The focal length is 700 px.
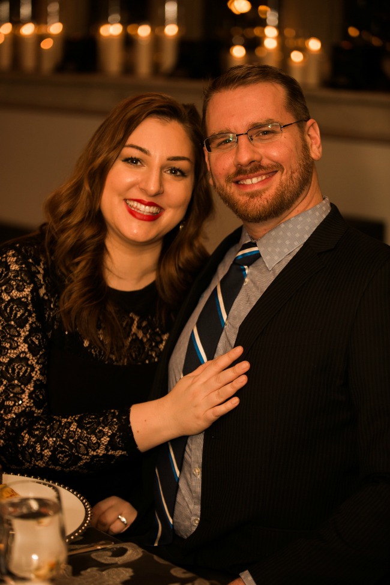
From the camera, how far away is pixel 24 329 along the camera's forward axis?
182 cm

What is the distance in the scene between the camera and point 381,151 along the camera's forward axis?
2.96 m

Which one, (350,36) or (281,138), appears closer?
(281,138)

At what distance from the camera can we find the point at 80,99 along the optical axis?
434 cm

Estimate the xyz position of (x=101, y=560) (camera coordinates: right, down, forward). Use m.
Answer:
(-0.16, 0.46, 1.20)

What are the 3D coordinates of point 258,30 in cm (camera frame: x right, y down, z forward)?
(33, -135, 361)

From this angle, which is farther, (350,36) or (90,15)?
(90,15)

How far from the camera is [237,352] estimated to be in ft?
5.08

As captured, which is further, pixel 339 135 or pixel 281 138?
pixel 339 135

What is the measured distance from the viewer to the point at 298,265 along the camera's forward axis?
5.21ft

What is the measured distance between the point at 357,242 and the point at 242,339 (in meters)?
0.35

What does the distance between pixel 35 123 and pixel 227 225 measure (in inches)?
86.7

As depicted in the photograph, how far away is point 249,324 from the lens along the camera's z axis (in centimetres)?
157

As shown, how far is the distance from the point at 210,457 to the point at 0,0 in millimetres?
4078

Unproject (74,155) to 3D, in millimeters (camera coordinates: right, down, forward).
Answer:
(-724, -826, 4199)

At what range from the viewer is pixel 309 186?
1.76 m

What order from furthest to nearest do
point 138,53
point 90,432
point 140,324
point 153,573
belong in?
point 138,53, point 140,324, point 90,432, point 153,573

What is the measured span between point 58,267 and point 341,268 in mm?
856

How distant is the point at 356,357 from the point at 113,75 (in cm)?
317

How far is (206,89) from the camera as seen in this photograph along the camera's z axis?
6.31 ft

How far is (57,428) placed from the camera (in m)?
1.76

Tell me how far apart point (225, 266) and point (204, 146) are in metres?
0.35

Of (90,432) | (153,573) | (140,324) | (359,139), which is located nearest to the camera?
(153,573)
